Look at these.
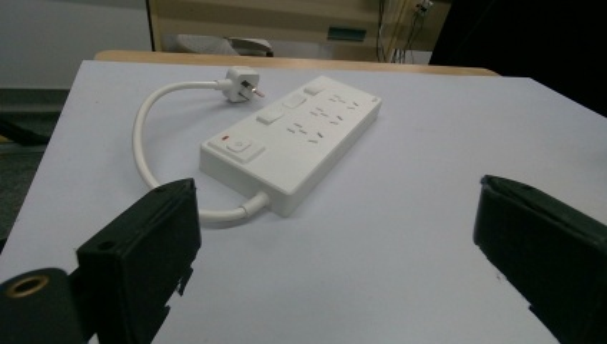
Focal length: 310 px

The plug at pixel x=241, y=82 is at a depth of 33.4 centimeters.
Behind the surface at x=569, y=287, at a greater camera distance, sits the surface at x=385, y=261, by 15.4 centimeters.
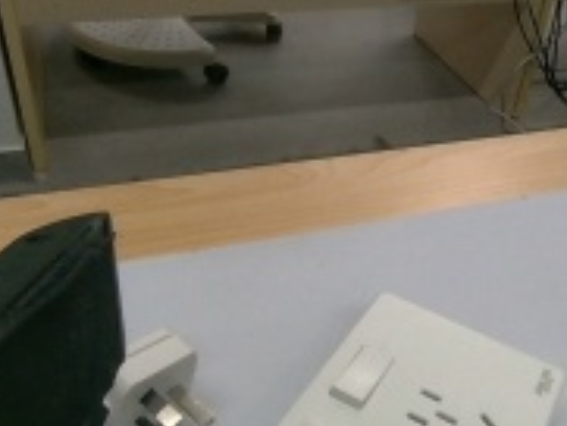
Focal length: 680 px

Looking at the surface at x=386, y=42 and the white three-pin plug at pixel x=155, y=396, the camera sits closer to the white three-pin plug at pixel x=155, y=396.
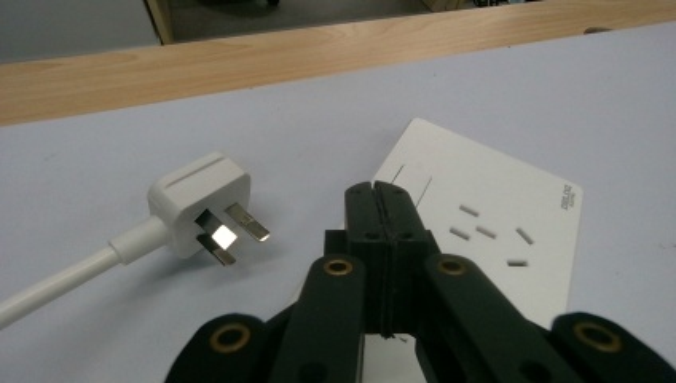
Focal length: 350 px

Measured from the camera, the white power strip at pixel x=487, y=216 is 14.1 centimeters away.
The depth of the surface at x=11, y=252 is 14.3 centimeters.
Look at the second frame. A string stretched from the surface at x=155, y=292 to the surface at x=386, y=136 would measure 142.6 centimeters.
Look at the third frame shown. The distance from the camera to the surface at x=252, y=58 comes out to 27.1 centimeters.
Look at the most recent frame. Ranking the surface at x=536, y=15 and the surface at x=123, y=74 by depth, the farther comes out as the surface at x=536, y=15.
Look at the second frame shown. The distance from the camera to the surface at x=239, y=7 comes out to 139.5 centimeters.
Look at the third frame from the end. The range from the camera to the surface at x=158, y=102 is 32.6 centimeters.
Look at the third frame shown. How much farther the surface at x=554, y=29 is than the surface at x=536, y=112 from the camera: 11.2 centimeters.
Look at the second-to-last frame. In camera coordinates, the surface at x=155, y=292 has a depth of 33.0 centimeters.
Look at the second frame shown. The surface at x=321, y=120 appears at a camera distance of 174.0 centimeters.
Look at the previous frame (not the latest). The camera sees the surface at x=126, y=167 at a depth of 154.3 centimeters.
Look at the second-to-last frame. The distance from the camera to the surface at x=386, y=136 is 169.9 centimeters.
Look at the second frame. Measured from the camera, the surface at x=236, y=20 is 210.3 centimeters away.
